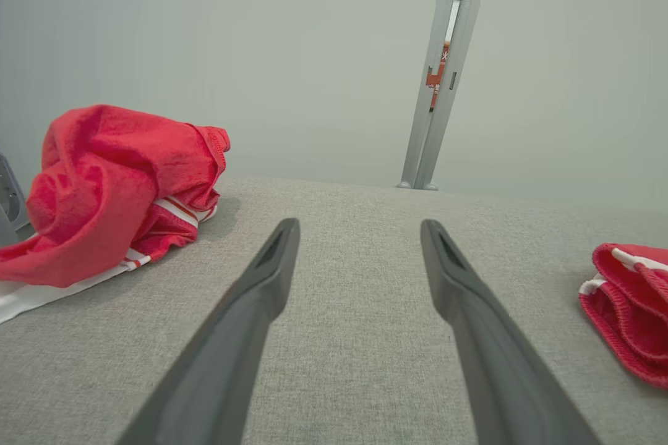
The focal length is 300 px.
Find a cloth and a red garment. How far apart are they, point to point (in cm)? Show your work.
Cloth: pixel (662, 297), depth ≈ 19.6 cm
Red garment: pixel (129, 158), depth ≈ 22.8 cm
Offset in the image plane ≈ 39.7 cm
Depth offset = 22.8 − 19.6 = 3.2 cm
Straight-line distance = √(offset in the image plane² + depth offset²) = √(39.7² + 3.2²) = 39.8 cm
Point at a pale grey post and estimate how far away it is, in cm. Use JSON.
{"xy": [467, 22], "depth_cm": 57.5}
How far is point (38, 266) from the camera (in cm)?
18.4
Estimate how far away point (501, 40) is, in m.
0.589
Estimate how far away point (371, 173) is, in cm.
73.1
